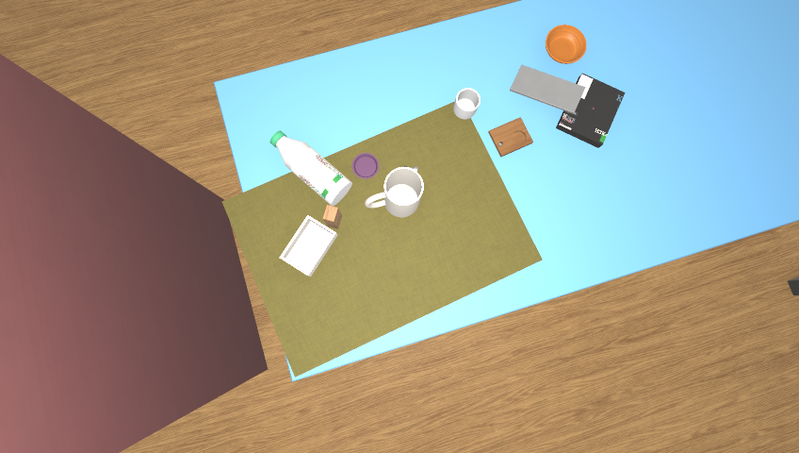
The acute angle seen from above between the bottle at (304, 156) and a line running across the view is 41°.
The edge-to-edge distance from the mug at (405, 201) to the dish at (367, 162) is 3.5cm.
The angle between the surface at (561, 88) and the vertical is 80°.
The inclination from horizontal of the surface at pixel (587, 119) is 0°.
